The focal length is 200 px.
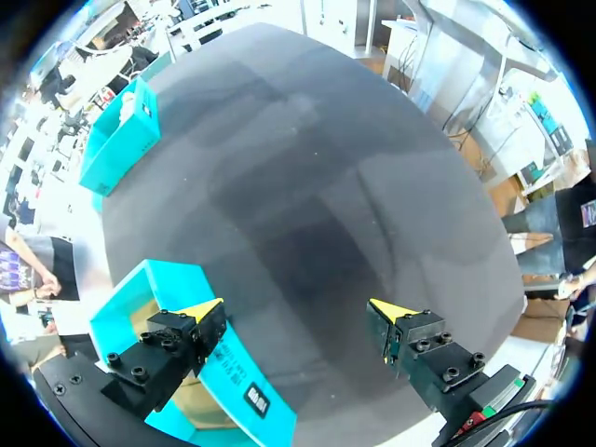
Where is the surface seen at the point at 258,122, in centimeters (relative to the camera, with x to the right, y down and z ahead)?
(-8.8, -24.4, 40.3)

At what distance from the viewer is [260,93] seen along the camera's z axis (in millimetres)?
428

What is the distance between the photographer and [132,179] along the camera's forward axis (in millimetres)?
423

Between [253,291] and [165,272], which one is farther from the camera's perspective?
[253,291]

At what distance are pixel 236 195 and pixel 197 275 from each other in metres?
0.168

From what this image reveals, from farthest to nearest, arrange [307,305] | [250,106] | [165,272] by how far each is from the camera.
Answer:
[250,106], [307,305], [165,272]

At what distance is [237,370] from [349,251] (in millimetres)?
270

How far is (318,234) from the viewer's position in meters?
0.335

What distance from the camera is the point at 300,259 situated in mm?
329

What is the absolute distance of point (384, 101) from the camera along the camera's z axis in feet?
1.269

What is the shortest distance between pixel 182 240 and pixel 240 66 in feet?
1.916

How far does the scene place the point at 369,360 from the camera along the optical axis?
277 mm

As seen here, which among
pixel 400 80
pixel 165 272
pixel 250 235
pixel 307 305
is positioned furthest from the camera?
pixel 400 80

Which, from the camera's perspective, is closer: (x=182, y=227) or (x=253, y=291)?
(x=253, y=291)

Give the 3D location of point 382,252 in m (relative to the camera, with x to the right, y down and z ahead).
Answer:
(0.149, 0.043, 0.317)

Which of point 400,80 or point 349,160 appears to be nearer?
point 349,160

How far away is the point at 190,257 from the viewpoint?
13.78 inches

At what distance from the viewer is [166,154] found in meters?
0.421

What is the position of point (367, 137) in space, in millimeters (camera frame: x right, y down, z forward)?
(150, -192, 367)

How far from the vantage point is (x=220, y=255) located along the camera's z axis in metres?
0.345

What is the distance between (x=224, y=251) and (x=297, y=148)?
0.246 meters

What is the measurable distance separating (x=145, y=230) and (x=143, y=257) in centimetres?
6.6

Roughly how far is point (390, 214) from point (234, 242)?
290 mm
